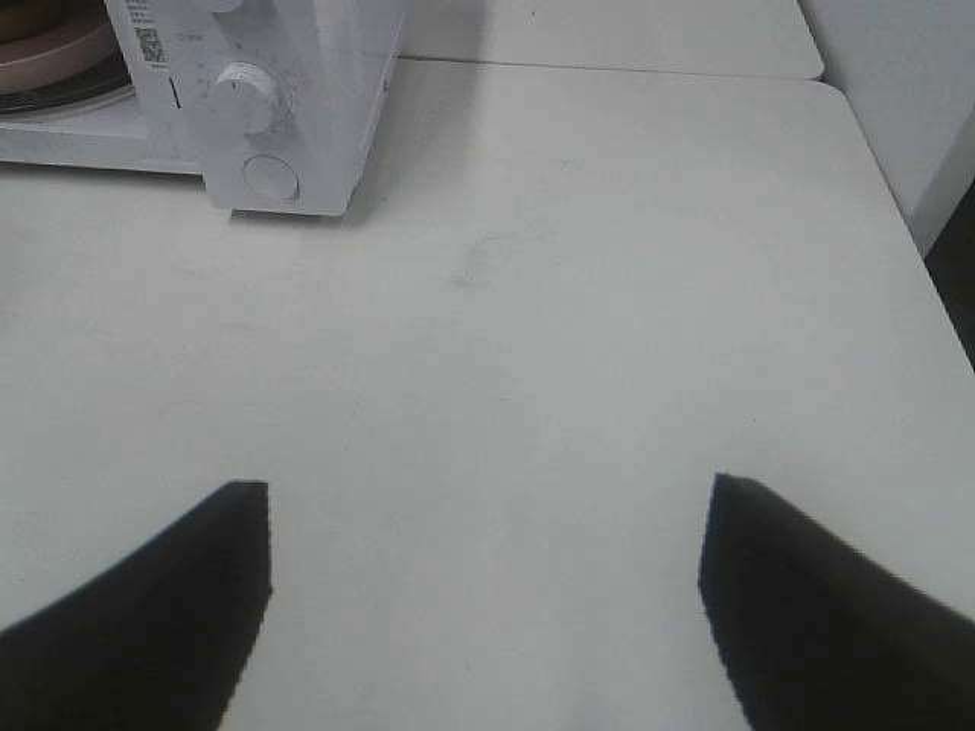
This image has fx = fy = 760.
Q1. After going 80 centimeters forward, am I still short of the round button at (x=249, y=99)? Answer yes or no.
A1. no

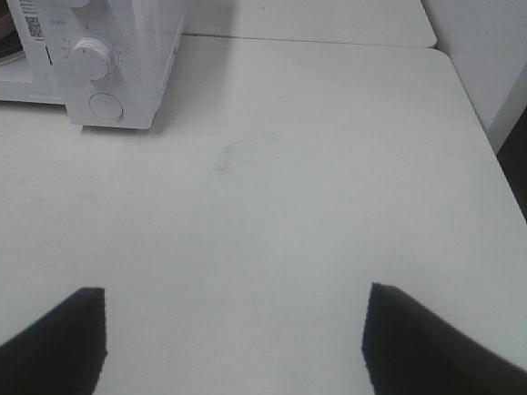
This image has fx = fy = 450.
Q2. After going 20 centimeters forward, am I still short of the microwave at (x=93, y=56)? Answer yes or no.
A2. yes

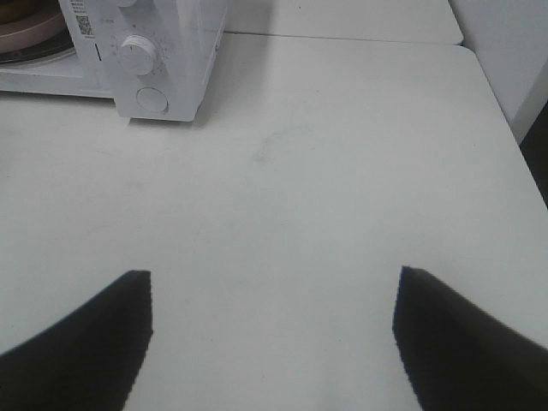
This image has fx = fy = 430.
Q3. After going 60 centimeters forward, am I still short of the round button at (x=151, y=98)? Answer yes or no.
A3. no

